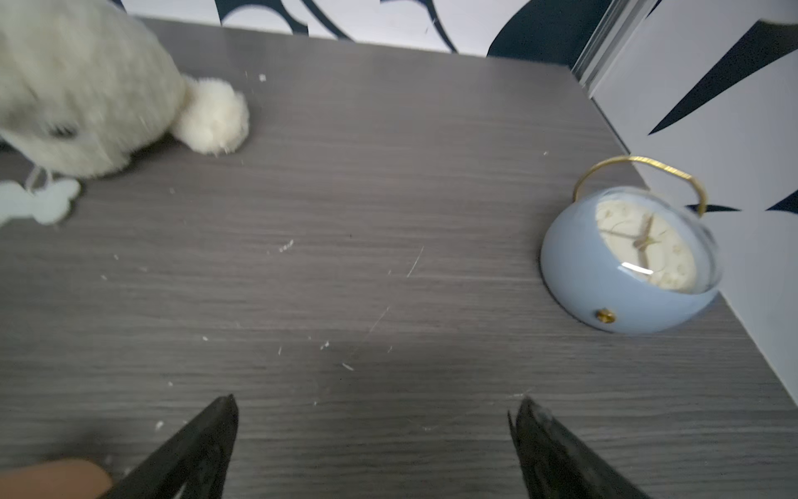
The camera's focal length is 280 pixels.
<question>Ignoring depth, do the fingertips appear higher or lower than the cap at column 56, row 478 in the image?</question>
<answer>The fingertips are higher in the image.</answer>
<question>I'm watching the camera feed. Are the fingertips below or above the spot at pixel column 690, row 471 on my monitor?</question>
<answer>In the image, the fingertips are above the spot at pixel column 690, row 471.</answer>
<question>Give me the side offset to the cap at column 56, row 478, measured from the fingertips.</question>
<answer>Roughly 13 cm to the left for the cap at column 56, row 478.</answer>
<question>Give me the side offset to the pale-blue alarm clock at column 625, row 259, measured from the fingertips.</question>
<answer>Roughly 14 cm to the right for the pale-blue alarm clock at column 625, row 259.</answer>
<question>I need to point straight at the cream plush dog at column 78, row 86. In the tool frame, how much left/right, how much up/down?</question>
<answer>The sideways and vertical offset from the gripper's axis to the cream plush dog at column 78, row 86 is 16 cm to the left and 9 cm up.</answer>
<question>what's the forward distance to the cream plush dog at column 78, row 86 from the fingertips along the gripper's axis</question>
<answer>I'd say 11 cm.</answer>
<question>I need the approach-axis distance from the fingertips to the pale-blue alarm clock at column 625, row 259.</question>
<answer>Still 8 cm.</answer>
